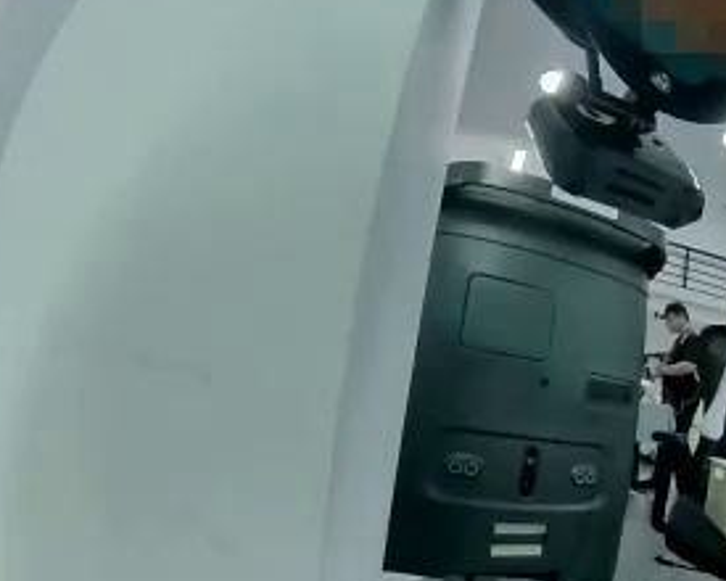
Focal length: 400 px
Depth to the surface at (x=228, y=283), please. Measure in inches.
5.5 in
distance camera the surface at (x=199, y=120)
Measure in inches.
6.2 in
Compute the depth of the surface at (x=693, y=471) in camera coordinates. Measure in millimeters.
755 mm
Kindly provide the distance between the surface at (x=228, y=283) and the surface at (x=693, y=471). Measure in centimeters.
120.2 cm
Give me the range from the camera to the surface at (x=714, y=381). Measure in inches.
33.6 in
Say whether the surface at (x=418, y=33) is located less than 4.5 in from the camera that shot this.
no
